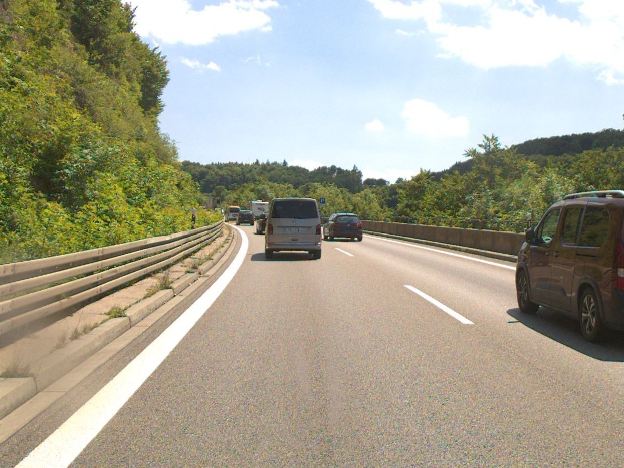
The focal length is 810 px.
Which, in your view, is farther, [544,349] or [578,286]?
[578,286]

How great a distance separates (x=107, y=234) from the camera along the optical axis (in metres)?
15.8

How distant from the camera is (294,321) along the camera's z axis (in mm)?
11377

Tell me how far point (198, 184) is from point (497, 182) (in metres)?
22.5

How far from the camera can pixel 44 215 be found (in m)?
14.7

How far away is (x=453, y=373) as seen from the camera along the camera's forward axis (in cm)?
780

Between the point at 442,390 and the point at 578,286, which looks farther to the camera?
the point at 578,286

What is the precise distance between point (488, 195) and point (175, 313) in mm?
43798

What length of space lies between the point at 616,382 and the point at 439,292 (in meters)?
8.23

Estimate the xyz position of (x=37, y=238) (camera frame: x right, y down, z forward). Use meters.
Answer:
(-4.23, 0.06, 12.57)

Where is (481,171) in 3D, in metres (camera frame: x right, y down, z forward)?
(12.80, -4.50, 60.68)

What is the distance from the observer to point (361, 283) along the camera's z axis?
58.8 feet

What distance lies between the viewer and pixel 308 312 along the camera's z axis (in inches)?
491

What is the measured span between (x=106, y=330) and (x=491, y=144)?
54.8m

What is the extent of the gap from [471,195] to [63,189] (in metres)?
40.1

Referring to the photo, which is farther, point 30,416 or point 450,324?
point 450,324

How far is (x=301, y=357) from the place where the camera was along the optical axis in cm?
863

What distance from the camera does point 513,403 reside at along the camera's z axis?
668 centimetres

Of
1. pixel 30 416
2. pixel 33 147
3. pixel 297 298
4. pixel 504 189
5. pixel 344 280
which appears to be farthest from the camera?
pixel 504 189

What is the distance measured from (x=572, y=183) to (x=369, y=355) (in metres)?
42.1

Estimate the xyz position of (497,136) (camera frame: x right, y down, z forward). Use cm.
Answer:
(1422, -718, 6165)

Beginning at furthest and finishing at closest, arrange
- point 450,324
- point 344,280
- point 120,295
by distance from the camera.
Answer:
point 344,280
point 120,295
point 450,324

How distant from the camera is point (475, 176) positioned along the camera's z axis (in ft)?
202
